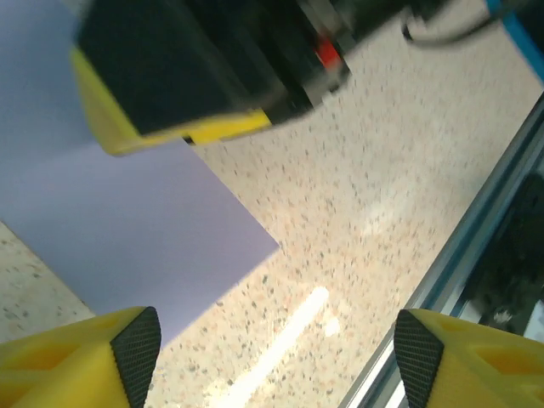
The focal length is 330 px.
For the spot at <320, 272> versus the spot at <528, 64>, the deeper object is the spot at <528, 64>.
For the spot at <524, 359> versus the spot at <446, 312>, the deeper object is the spot at <446, 312>.
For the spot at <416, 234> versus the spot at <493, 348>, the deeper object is the spot at <416, 234>.
